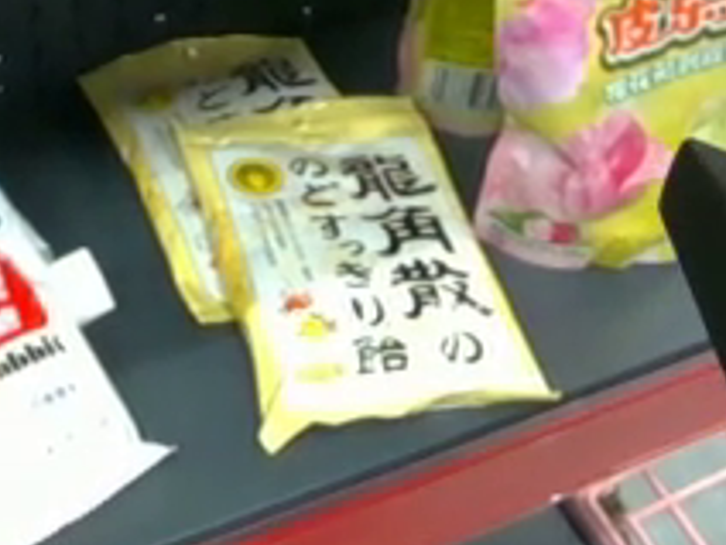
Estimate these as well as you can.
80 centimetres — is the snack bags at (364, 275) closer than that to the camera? Yes
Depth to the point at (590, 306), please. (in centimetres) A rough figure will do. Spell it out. Fifty-six centimetres
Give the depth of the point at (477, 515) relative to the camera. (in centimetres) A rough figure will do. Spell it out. Fifty-two centimetres
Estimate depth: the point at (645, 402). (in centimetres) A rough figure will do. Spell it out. Fifty-five centimetres
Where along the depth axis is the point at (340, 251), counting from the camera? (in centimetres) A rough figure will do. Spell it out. Fifty-three centimetres
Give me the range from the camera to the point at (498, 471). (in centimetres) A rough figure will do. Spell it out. Fifty-two centimetres
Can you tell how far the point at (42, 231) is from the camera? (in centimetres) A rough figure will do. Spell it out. Fifty-four centimetres
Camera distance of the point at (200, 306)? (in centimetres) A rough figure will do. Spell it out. Fifty-two centimetres
